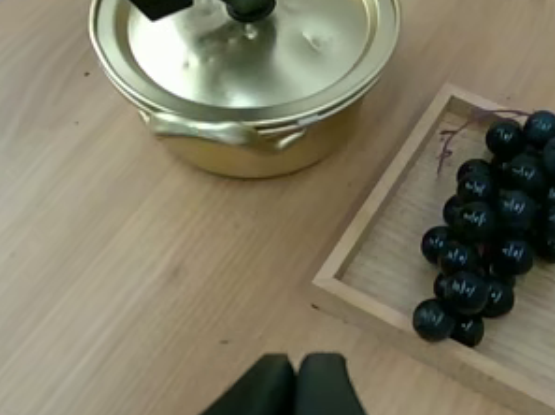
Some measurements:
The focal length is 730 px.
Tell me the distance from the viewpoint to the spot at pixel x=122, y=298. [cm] 39.9
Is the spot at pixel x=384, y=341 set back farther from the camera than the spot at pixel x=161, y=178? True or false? False.
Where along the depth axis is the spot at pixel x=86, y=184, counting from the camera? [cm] 44.0
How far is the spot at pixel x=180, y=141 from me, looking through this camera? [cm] 40.5
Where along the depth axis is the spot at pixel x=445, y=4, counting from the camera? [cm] 51.0
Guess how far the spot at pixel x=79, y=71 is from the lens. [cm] 49.1
